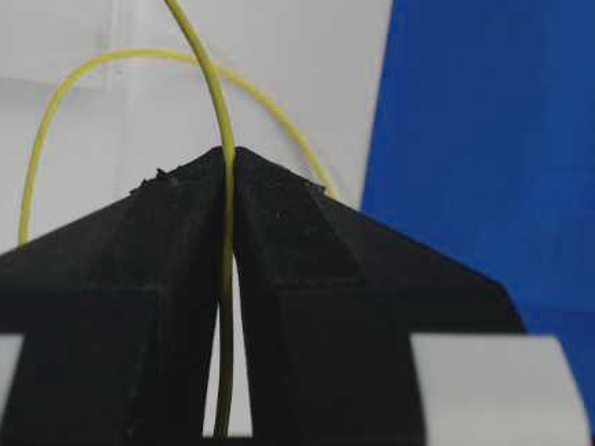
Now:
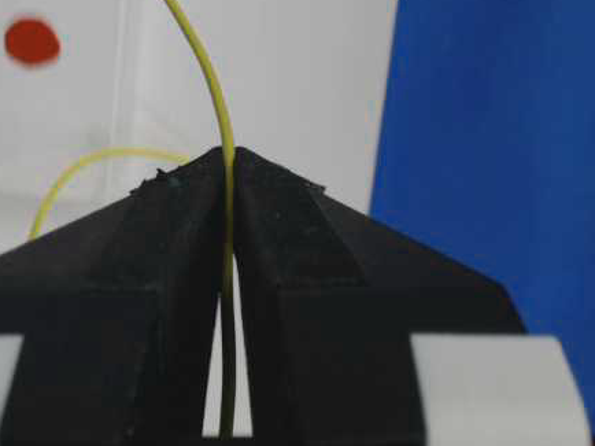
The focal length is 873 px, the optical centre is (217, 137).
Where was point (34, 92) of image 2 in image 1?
out of view
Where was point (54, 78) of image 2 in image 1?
out of view
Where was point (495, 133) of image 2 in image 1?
[505, 30]
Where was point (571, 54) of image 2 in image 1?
out of view
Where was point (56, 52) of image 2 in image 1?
out of view
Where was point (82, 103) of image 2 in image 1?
out of view
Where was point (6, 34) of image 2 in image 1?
out of view
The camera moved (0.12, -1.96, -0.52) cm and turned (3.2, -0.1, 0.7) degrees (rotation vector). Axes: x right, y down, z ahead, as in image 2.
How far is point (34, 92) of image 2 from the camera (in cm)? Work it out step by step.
Match in image 1: out of view, so can't triangulate
Estimated depth ≈ 27.2 cm
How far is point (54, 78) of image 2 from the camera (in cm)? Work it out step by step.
Match in image 1: out of view, so can't triangulate
Estimated depth ≈ 27.1 cm
